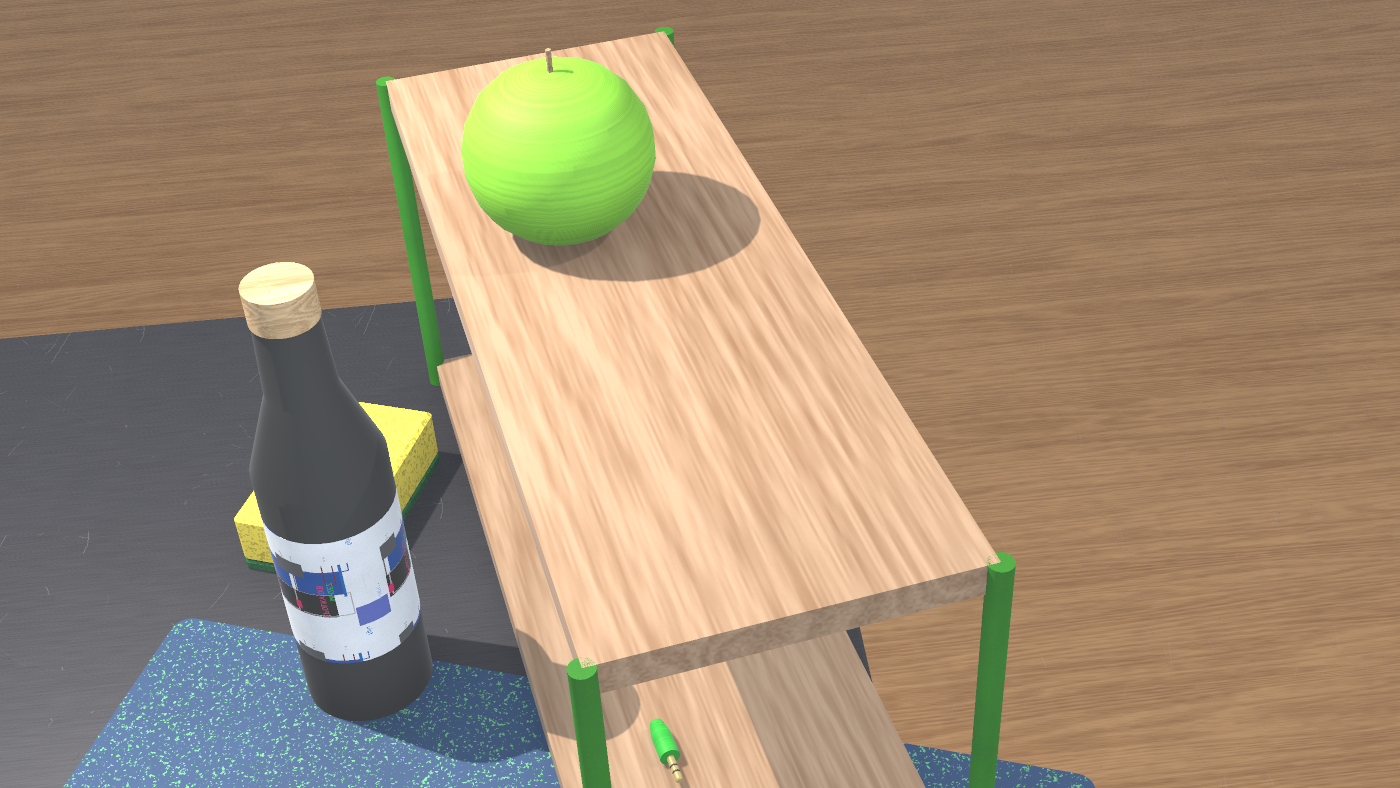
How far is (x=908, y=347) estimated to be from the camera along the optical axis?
2.532m

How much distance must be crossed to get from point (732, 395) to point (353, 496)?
0.575 ft

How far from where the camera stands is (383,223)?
2.860 meters

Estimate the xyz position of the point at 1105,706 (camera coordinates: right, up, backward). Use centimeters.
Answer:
(46.6, -35.9, -198.7)

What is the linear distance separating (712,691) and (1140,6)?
111.12 inches

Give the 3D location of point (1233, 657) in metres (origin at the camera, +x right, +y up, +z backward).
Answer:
(0.628, -0.310, -2.036)

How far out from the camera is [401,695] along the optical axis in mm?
816

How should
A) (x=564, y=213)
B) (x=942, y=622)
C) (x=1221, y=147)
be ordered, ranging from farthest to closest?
(x=1221, y=147) > (x=942, y=622) > (x=564, y=213)

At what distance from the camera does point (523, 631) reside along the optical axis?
0.837m

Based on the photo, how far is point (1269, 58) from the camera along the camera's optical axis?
10.368ft

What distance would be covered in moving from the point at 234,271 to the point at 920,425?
1141 millimetres

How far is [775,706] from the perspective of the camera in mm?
793

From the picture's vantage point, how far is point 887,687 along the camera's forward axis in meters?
2.024

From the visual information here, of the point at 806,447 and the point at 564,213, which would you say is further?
the point at 564,213

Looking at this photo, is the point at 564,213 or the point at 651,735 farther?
the point at 651,735

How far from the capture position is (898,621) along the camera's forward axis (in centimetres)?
210.5

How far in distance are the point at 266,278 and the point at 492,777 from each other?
25.1cm

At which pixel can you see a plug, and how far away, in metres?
[665, 747], 0.766 metres
